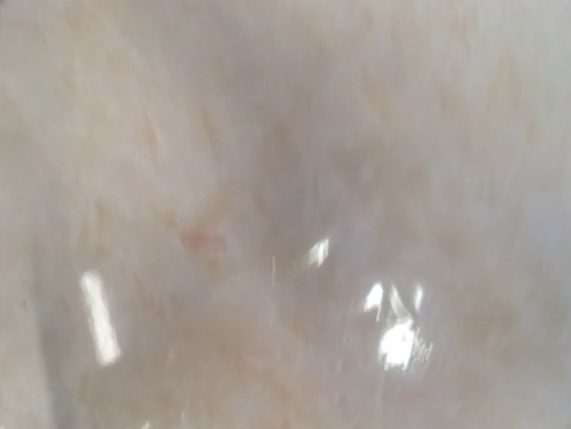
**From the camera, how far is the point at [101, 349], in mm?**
about 355 millimeters

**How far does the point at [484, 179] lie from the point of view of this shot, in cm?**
about 37.3 centimeters

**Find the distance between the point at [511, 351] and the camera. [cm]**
about 30.7 centimeters

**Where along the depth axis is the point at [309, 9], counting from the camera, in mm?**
about 502 millimeters

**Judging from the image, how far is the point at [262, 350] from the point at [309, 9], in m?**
about 0.341 meters

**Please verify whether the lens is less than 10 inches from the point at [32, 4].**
no

